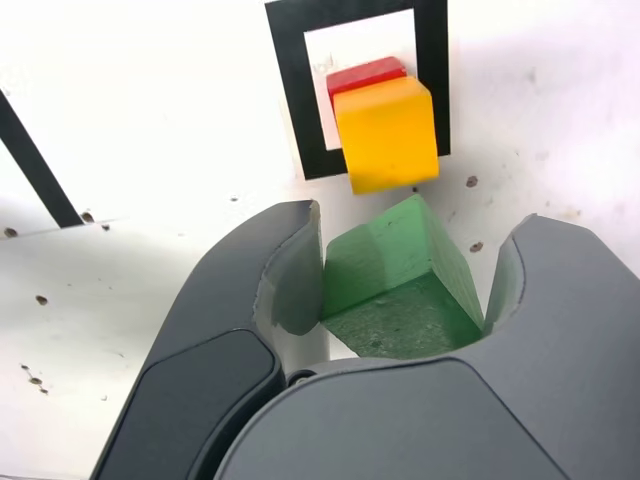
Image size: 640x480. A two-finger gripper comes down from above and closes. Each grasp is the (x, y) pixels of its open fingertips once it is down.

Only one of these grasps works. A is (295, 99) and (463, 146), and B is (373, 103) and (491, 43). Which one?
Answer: A

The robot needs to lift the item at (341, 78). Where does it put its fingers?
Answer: [[319, 141], [444, 107]]

